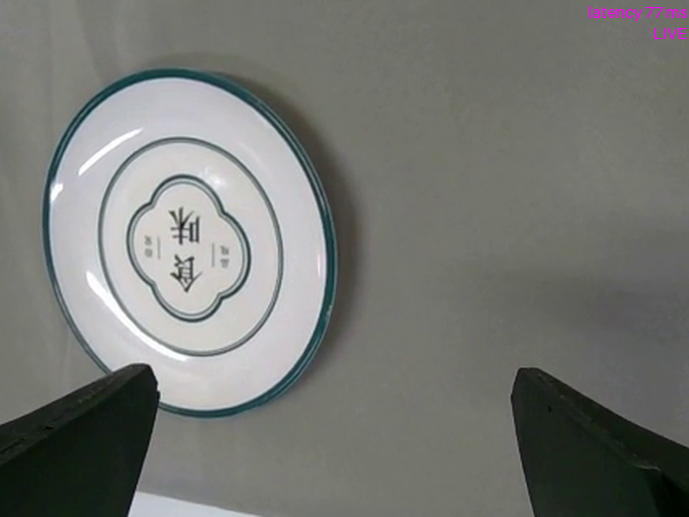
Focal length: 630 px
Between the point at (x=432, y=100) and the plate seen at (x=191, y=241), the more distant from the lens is the plate seen at (x=191, y=241).
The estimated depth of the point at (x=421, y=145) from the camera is 29 centimeters.
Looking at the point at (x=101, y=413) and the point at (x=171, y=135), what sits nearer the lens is the point at (x=101, y=413).
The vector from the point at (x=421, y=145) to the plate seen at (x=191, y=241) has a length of 13 centimeters.
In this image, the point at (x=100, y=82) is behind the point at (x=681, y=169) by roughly 10 centimeters.
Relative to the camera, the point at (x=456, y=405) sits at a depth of 30 centimeters.
